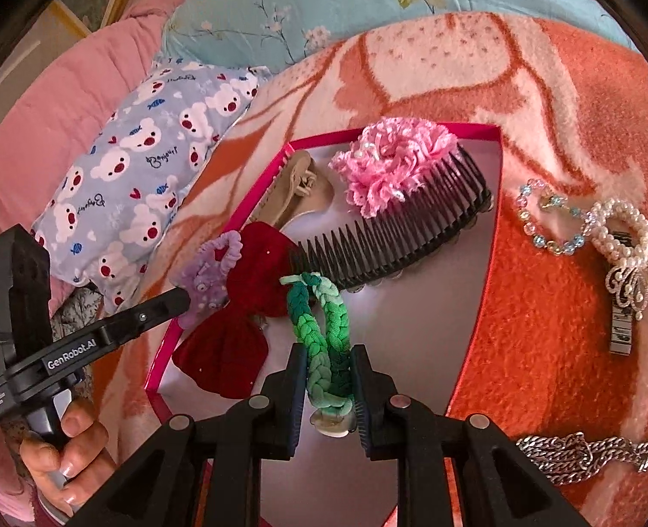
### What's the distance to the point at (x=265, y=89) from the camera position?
Its depth is about 435 mm.

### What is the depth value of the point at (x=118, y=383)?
It's about 255 mm away.

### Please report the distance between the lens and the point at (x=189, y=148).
The depth is 394 mm.

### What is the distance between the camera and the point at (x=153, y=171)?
I'd say 352 mm.

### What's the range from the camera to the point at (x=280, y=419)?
It's 71 mm away.

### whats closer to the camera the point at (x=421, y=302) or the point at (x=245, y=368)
The point at (x=421, y=302) is closer.

